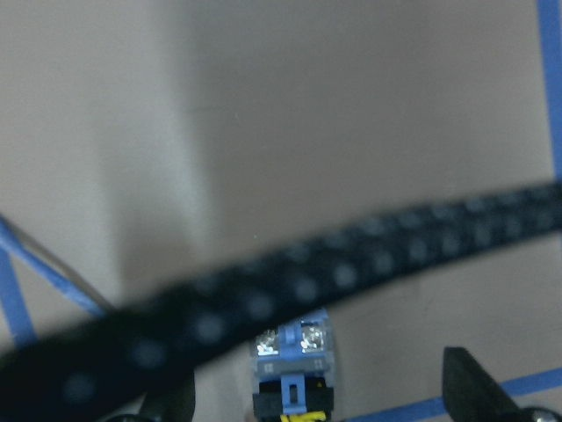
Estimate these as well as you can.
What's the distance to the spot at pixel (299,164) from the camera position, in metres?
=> 0.164 m.
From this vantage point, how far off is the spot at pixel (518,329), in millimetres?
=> 183 mm.
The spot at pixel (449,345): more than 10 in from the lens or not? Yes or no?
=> No.
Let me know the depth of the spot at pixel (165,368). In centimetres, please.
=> 13.2 cm.
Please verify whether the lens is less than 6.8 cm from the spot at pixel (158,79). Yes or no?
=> No.
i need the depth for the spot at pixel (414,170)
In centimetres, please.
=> 16.7 cm.
